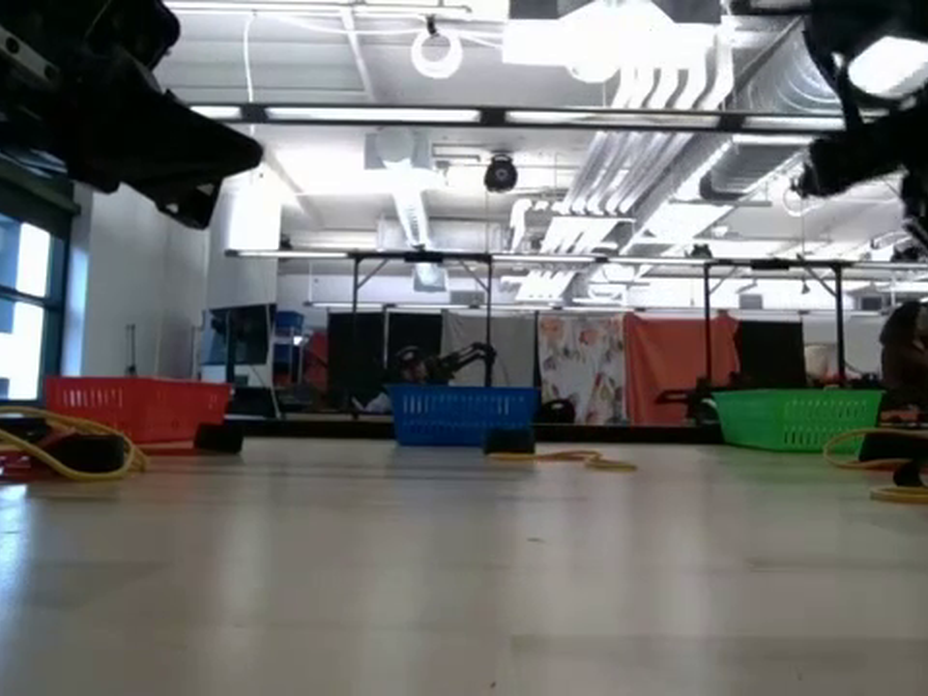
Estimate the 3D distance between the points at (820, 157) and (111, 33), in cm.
39.1
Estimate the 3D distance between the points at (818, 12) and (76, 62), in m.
0.369
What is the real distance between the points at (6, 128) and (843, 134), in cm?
40.5
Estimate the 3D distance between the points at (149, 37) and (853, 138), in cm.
38.9
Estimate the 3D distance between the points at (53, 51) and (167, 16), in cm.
7.1
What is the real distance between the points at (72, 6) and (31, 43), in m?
0.027
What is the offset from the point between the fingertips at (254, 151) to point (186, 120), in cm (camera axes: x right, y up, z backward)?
-3.1, 1.3, 0.7
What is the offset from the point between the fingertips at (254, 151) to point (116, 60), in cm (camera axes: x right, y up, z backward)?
-6.0, 3.8, 1.6
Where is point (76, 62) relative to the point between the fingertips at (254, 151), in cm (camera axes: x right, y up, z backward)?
-7.8, 3.7, 1.9
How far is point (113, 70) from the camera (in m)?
0.301
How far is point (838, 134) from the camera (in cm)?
34.0
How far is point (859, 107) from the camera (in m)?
0.334
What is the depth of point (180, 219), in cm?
39.0
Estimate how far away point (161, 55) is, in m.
0.374
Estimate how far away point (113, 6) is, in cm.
32.6
